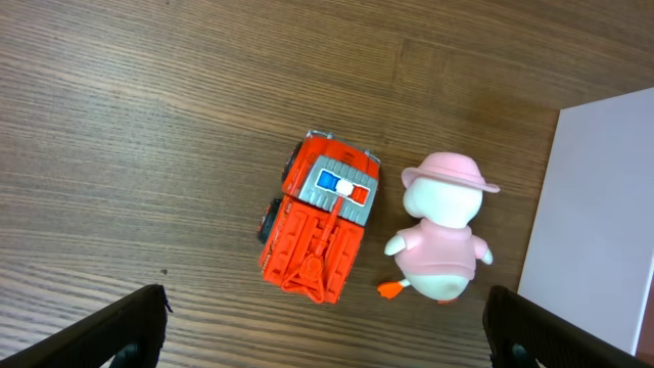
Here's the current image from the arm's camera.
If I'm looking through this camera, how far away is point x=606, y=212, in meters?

Around 0.223 meters

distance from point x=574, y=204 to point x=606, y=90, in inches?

Around 4.9 inches

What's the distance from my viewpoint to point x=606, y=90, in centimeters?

Around 29.1 centimeters

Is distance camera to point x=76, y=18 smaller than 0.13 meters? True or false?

False

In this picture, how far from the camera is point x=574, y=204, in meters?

Around 0.247 meters

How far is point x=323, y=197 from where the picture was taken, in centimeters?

Around 18.1 centimeters

